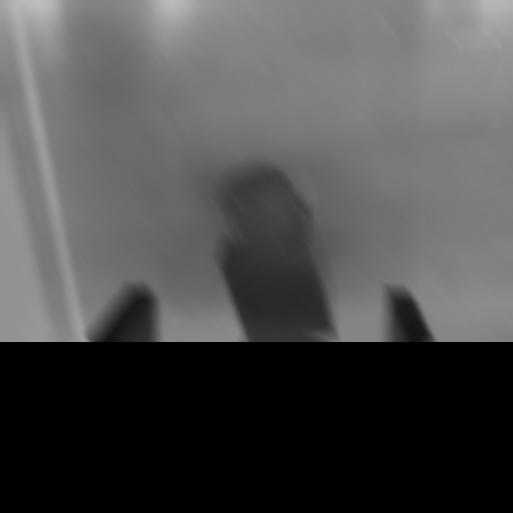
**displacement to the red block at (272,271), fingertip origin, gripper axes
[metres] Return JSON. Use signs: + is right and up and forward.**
{"right_m": 0.00, "up_m": 0.02, "forward_m": -0.01}

